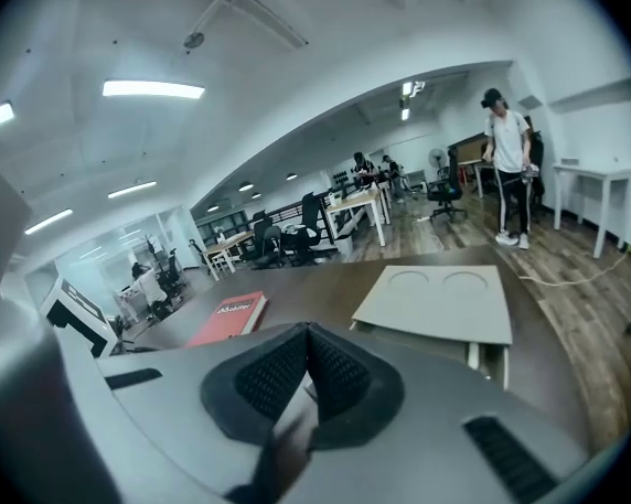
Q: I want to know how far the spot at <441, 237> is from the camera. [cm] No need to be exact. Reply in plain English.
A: It's about 192 centimetres away.
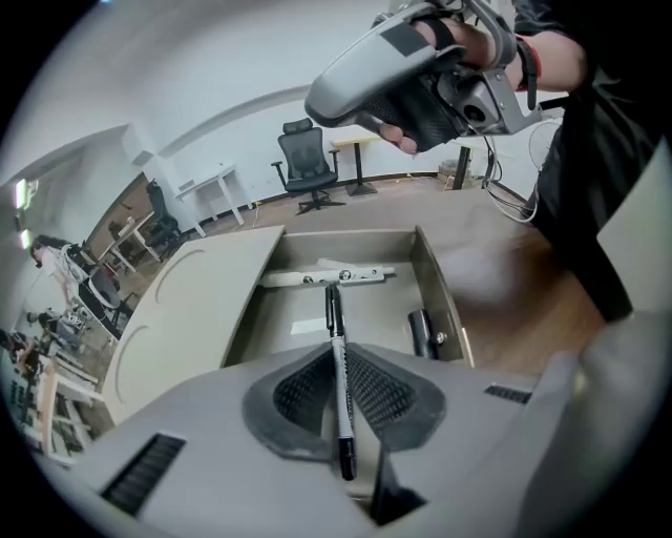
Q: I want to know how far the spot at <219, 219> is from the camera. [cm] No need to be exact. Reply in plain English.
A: It's about 228 centimetres away.
